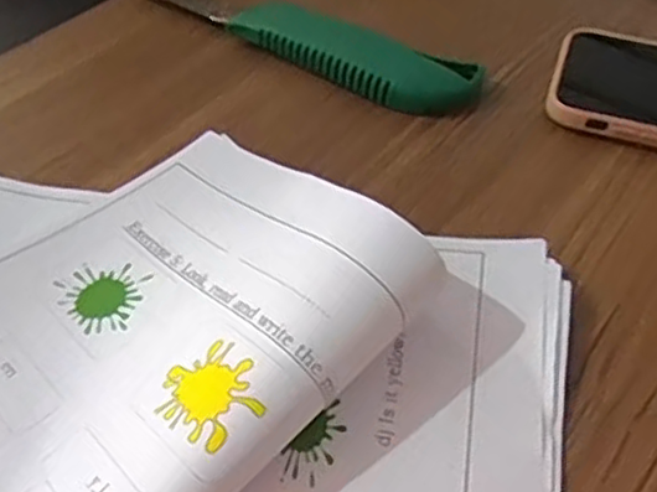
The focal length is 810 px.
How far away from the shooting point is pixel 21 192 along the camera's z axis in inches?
13.38

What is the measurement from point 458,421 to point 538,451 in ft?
0.090

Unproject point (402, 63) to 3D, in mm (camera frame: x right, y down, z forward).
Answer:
(36, -89, 393)

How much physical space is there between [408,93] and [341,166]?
0.054 m

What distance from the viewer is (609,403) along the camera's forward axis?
284mm

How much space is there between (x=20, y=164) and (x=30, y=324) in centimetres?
10.9

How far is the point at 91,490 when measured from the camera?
0.240 m

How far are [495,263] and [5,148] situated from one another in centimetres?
23.3

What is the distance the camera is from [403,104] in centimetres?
38.7

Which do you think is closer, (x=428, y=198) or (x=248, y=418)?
(x=248, y=418)

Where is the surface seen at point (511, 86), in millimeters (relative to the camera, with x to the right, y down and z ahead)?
(91, -80, 403)

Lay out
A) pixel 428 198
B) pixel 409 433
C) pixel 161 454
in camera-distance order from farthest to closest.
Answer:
1. pixel 428 198
2. pixel 409 433
3. pixel 161 454

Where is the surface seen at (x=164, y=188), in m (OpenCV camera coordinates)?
(-0.069, -0.024, 0.336)

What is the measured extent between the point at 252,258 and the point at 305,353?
5.1 centimetres

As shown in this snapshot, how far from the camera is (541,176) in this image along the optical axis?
360 mm

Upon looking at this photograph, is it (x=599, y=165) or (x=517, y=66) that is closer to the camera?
(x=599, y=165)

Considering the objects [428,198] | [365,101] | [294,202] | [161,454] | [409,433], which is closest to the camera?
[161,454]

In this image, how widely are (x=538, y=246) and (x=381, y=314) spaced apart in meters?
0.084

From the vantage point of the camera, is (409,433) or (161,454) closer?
(161,454)

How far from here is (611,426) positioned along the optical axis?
0.277 meters

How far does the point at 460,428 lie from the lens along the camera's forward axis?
0.898ft

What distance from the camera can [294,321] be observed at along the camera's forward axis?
25.8 cm

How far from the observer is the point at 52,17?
22.70 inches
